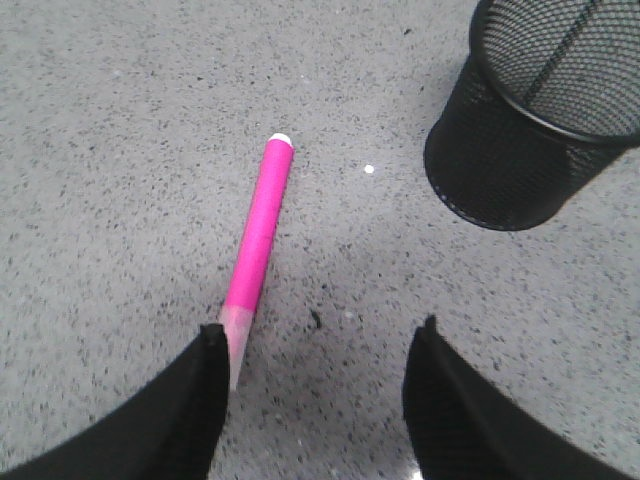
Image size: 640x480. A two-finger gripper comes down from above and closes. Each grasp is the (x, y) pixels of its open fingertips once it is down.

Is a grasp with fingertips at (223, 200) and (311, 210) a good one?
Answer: Yes

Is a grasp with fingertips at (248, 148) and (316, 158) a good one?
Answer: No

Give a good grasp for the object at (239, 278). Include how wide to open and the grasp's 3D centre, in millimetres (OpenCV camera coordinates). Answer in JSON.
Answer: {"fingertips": [[224, 228], [296, 243]], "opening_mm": 38, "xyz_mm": [-31, 8, 257]}

